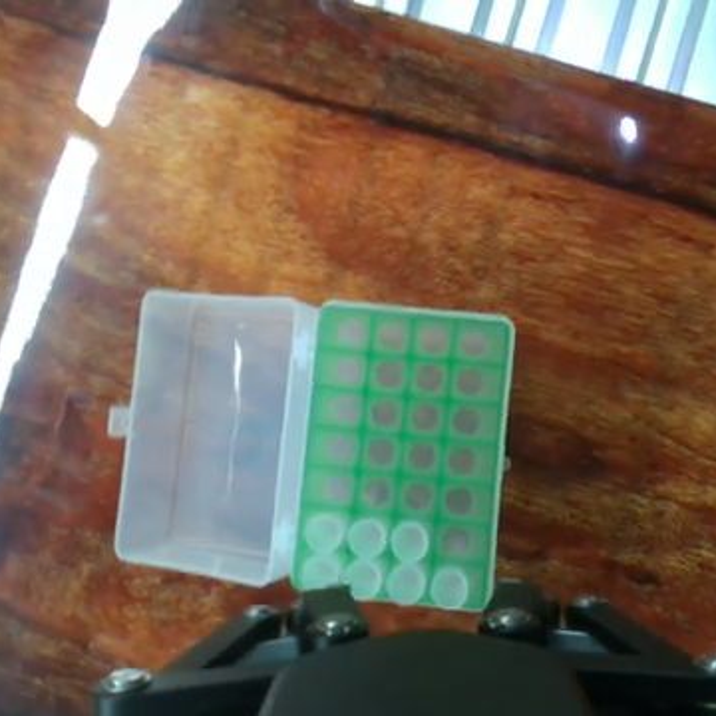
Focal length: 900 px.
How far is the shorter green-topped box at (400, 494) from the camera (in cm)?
37.6
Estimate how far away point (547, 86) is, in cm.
52.5
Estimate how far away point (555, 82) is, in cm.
52.5
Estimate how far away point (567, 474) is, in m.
0.514
